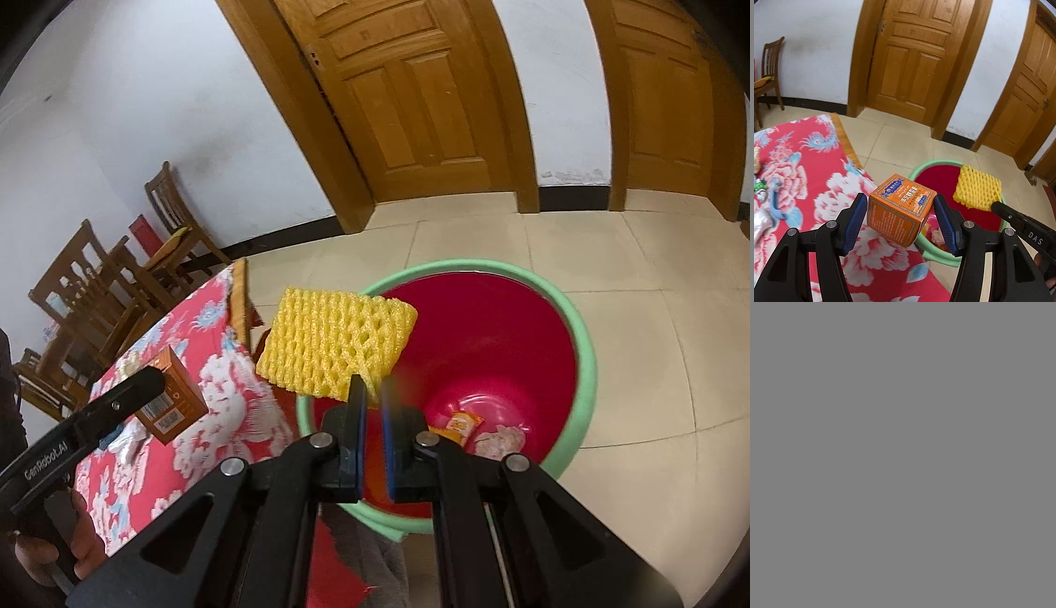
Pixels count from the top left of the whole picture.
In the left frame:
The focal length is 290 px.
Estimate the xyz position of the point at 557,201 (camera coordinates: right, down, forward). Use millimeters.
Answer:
(792, -463, 991)

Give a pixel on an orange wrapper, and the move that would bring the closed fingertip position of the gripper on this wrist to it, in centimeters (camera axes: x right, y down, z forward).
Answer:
(458,426), offset (12.2, 13.3, 25.3)

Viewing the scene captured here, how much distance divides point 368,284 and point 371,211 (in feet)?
1.899

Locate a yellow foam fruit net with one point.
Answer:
[333,342]

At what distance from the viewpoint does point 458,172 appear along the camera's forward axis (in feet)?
4.203

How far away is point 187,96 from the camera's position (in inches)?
38.45

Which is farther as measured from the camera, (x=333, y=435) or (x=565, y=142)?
(x=565, y=142)

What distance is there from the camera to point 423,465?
6.9 cm

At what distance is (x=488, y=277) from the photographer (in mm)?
261

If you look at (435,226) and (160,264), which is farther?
(160,264)

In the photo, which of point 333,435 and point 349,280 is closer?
point 333,435

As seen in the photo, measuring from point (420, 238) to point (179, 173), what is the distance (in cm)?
158.4

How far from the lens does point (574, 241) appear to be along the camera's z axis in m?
0.885

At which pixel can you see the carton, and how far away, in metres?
[176, 397], 0.145 metres

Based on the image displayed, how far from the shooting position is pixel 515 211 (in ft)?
3.689

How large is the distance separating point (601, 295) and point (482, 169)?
2.756ft

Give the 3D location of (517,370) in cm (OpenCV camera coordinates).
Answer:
(18.7, 7.9, 33.4)

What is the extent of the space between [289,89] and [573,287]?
136.2cm

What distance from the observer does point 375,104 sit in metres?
1.129

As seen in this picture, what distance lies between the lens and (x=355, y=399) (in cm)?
10.1
